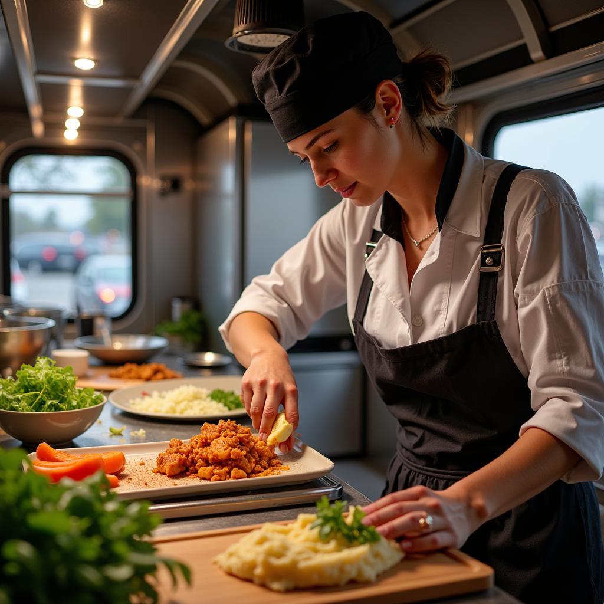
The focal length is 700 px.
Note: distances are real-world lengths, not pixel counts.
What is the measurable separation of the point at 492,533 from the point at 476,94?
2134mm

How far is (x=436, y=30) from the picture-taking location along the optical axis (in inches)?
124

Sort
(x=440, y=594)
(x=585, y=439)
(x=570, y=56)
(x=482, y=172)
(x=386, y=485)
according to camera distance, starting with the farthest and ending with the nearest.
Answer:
(x=570, y=56), (x=386, y=485), (x=482, y=172), (x=585, y=439), (x=440, y=594)

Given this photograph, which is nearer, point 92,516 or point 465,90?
point 92,516

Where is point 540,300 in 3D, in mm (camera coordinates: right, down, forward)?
(499, -3, 1464)

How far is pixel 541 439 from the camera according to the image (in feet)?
4.35

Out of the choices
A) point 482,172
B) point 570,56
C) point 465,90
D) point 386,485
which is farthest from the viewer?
point 465,90

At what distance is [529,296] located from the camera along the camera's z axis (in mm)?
1497

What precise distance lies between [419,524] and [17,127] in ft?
15.1

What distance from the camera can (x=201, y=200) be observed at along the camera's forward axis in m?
5.12

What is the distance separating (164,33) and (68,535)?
2326 millimetres

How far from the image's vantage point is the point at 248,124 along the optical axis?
4.32 meters

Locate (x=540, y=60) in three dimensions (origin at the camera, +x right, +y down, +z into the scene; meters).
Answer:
(0.93, -0.94, 2.71)

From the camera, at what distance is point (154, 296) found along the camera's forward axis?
17.3 feet

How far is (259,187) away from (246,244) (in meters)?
0.37

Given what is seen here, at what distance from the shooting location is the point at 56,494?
34.9 inches

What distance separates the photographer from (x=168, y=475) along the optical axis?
1.50m

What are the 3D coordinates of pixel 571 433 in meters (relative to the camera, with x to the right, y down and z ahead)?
(0.51, 0.25, 1.32)

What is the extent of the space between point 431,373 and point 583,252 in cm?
45

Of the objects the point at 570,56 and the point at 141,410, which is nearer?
the point at 141,410

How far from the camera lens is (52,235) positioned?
5109 mm

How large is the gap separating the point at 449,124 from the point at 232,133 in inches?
97.0

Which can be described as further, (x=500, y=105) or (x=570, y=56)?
(x=500, y=105)
